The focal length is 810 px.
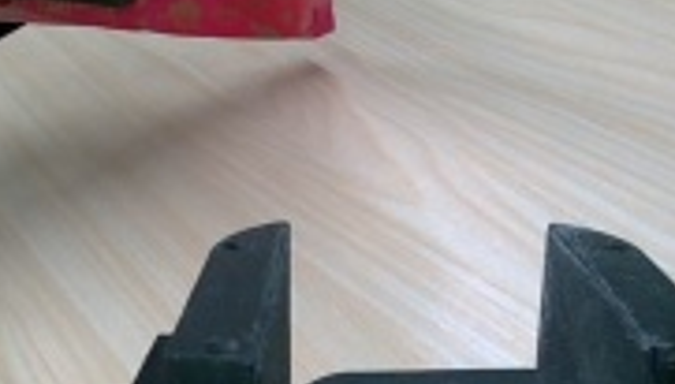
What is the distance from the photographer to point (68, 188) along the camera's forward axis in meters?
0.387

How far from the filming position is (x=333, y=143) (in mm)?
373

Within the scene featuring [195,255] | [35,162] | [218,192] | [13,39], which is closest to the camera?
[195,255]

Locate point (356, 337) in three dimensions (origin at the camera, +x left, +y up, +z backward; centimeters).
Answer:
(-0.7, -5.3, -29.4)

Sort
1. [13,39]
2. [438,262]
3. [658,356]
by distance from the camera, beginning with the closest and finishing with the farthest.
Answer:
1. [658,356]
2. [438,262]
3. [13,39]

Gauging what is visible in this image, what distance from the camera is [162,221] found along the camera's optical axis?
35.8 cm

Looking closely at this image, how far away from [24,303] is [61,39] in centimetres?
20.4

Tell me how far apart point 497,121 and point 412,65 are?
6.1cm

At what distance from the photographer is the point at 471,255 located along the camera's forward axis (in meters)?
0.310

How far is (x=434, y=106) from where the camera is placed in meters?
0.377

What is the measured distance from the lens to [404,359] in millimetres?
284

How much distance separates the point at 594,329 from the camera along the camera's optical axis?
85 mm

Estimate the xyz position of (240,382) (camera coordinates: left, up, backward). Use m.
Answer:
(0.009, -0.017, -0.072)

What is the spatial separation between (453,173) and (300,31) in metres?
0.104

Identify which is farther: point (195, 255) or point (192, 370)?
point (195, 255)

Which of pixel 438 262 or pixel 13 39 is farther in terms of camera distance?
pixel 13 39

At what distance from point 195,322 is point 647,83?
32.3 centimetres

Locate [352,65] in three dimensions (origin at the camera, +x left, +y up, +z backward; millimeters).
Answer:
(-8, 63, -410)

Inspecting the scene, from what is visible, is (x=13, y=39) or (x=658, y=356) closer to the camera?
(x=658, y=356)

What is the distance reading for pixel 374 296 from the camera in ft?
1.005

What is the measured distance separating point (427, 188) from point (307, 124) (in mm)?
74

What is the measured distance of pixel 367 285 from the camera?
311 mm

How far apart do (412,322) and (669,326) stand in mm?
223
